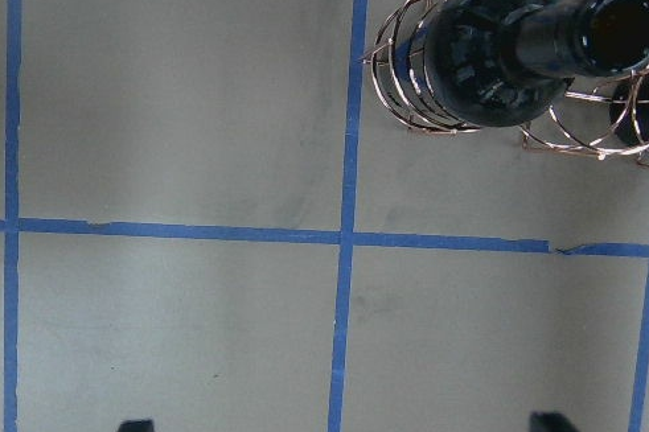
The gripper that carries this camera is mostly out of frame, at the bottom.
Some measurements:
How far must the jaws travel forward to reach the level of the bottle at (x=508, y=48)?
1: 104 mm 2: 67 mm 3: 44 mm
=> 1
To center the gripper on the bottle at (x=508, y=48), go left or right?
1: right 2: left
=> 1
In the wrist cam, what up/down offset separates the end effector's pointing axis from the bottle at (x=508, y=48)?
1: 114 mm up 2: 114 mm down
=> 1
